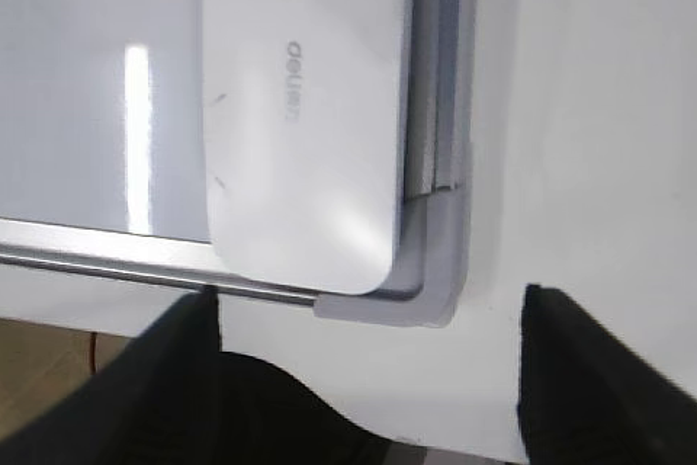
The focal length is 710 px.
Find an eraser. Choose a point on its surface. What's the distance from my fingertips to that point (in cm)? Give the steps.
Where the fingertips would meet: at (365, 335), depth ≈ 12.1 cm
Eraser: at (304, 82), depth ≈ 20.7 cm
Forward = object depth - fingertip depth = 20.7 - 12.1 = 8.6 cm
Right of the fingertips ≈ -1.9 cm
Down from the fingertips ≈ -5.6 cm
Total distance = √(forward² + right² + down²) = √(8.6² + (-1.9)² + (-5.6)²) = 10.4 cm
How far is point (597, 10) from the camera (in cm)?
22.4
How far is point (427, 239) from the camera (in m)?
0.23
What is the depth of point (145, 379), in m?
0.09
